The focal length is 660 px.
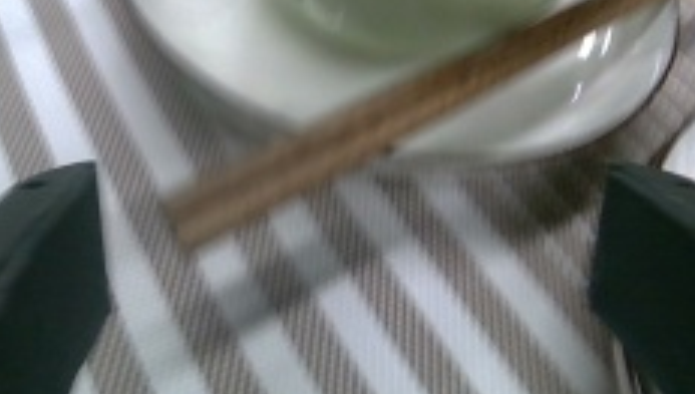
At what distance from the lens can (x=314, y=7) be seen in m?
0.182

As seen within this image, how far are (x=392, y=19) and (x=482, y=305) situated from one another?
0.079 meters

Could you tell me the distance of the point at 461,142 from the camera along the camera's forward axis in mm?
200

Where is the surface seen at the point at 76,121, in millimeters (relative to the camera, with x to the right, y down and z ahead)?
(-80, -22, 186)

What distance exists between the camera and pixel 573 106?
0.661 feet

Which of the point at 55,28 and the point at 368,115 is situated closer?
the point at 368,115

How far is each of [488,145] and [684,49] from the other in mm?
111

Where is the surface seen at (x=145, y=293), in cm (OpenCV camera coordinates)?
(-5.1, 2.4, 16.2)

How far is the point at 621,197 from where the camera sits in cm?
9.4

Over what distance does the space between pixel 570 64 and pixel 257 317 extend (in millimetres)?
133

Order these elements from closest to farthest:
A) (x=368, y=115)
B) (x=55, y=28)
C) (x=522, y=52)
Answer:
(x=368, y=115) → (x=522, y=52) → (x=55, y=28)

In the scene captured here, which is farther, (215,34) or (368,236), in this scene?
(215,34)

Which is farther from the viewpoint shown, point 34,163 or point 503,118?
point 503,118

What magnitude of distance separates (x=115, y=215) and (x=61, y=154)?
0.026 m

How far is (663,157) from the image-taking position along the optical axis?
165mm

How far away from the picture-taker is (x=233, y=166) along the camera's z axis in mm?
143

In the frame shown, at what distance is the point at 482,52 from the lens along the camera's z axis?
17.8 cm

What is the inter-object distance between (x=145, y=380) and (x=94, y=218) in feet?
0.247

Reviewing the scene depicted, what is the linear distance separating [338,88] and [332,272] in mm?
66

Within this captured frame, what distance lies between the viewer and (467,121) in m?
0.207

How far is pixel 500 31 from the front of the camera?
0.600 ft

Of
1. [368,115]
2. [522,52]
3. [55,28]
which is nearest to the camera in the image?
[368,115]

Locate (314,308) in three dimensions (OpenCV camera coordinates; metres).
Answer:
(-0.009, 0.028, 0.169)
